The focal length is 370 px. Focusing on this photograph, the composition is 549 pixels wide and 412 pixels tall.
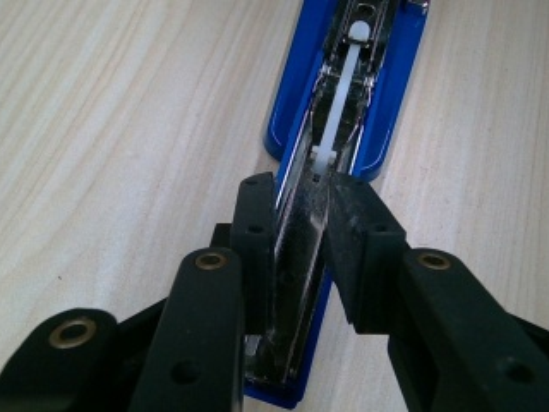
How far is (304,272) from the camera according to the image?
99 millimetres

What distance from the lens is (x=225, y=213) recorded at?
5.76 inches

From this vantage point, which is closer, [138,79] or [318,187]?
[318,187]

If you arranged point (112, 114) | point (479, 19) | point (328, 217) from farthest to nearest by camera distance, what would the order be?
point (479, 19), point (112, 114), point (328, 217)

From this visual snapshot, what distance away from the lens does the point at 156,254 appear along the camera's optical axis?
0.140 metres

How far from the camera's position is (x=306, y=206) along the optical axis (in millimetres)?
103

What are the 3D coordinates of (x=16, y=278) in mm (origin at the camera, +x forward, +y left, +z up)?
(136, 95, -27)

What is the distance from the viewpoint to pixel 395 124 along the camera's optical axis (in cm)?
16.1

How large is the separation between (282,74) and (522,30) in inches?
4.91

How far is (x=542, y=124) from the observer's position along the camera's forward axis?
164 millimetres

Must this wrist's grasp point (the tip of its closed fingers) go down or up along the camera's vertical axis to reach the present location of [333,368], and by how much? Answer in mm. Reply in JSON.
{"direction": "down", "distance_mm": 55}

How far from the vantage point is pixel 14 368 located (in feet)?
0.172

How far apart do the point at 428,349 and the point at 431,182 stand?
100 mm

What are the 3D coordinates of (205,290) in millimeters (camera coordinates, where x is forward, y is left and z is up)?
(66, 12, -15)

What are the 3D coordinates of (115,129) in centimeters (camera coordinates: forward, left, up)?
(15.7, 6.7, 3.2)

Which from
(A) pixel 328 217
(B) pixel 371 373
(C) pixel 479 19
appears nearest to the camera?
(A) pixel 328 217

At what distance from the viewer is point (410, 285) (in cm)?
7.0

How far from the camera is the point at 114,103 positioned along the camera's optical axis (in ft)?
0.526

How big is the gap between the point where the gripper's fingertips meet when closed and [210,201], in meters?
0.051

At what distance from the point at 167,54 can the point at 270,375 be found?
0.144 metres

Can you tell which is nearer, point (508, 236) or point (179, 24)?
point (508, 236)

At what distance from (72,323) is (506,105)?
18.5cm

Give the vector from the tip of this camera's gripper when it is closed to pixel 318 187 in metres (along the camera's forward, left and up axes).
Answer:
(-0.008, -0.002, 0.007)

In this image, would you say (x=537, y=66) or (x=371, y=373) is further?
(x=537, y=66)

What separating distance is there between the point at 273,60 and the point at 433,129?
7.7 centimetres

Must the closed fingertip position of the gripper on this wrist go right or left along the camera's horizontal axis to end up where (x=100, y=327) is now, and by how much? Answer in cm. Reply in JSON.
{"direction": "left", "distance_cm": 3.9}

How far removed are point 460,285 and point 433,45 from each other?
0.485ft
